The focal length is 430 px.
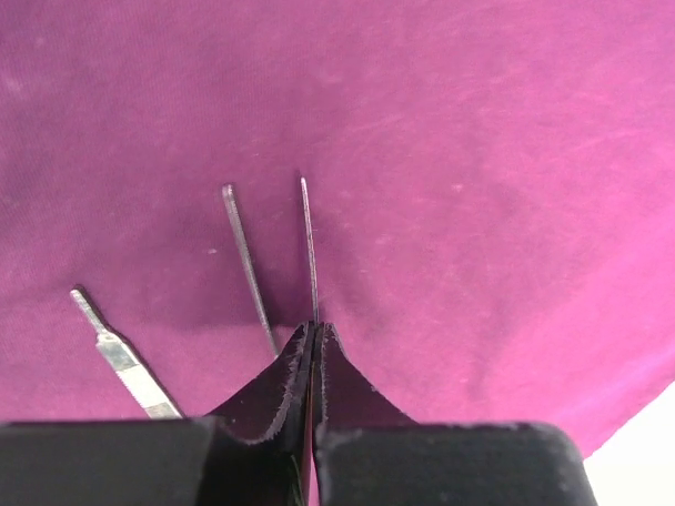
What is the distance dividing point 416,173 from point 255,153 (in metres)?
0.048

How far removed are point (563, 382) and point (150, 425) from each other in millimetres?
232

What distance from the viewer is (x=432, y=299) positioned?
0.162m

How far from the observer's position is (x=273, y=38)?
10.1cm

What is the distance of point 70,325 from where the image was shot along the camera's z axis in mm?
130

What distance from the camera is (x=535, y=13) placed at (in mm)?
113

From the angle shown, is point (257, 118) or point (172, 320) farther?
point (172, 320)

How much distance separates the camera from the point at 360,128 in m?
0.118

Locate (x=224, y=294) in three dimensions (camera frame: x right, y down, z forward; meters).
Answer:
(-0.036, 0.013, 0.138)

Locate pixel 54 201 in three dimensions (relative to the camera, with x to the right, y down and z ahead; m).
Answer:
(-0.071, -0.013, 0.109)

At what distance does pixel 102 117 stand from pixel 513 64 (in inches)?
4.23

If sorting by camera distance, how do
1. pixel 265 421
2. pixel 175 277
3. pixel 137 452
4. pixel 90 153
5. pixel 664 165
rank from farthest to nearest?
pixel 664 165
pixel 175 277
pixel 90 153
pixel 265 421
pixel 137 452

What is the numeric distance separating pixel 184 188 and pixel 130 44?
35 millimetres

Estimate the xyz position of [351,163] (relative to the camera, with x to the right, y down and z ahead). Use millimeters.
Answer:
(4, -25, 124)

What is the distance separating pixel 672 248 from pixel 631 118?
0.251 feet

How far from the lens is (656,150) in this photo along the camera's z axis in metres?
0.149

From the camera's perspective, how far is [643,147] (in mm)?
147

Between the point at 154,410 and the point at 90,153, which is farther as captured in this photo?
the point at 154,410

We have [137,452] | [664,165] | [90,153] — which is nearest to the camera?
[137,452]

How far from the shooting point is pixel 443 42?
0.111 m

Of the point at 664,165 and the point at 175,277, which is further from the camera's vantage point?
the point at 664,165

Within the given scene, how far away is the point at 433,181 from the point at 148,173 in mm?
81

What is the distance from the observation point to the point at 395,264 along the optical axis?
0.487 ft
